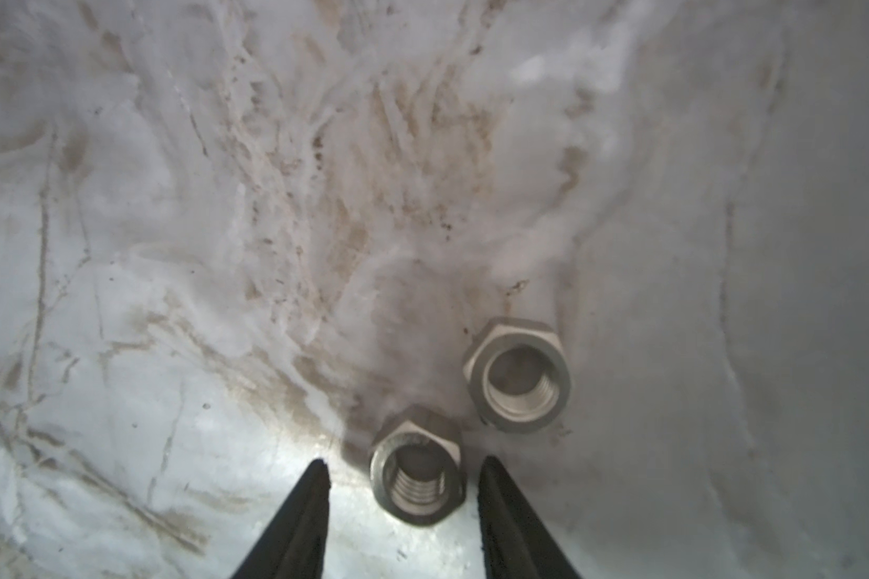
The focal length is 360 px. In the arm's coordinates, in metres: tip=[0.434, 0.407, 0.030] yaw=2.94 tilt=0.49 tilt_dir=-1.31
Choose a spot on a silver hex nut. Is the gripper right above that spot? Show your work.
Silver hex nut: pixel (417, 468)
Where the gripper would land: (403, 473)
Error right in the picture ≈ 0.003 m
Error up in the picture ≈ 0.000 m
Picture right, in the arm's axes = (cos(yaw), sin(yaw)) = (cos(2.94), sin(2.94)) = (-0.980, 0.200)
Picture up, in the arm's axes = (-sin(yaw), cos(yaw)) = (-0.200, -0.980)
Move = error right × picture right + error up × picture up = 0.003 × (-0.980, 0.200) + 0.000 × (-0.200, -0.980) = (-0.003, 0.001) m
New position = tip + move = (0.434, 0.407) + (-0.003, 0.001) = (0.431, 0.408) m
Distance to move = √((-0.003)² + 0.001²) = 0.003 m
Lined up (within 0.02 m)? 0.003 < 0.02, so yes
